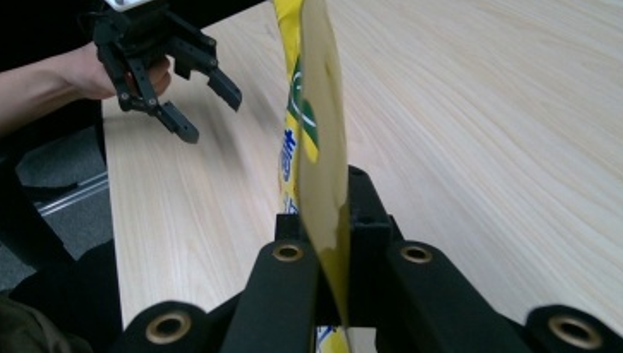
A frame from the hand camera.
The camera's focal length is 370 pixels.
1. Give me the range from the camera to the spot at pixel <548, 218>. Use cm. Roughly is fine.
It's roughly 29cm from the lens.
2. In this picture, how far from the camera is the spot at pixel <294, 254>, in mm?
73mm or so.
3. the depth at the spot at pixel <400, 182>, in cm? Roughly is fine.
The spot at pixel <400, 182> sits about 33cm away.
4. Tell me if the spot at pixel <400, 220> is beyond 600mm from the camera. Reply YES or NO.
NO
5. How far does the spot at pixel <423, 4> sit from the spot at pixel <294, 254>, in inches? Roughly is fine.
That's roughly 20in.
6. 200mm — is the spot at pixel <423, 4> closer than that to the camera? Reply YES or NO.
NO
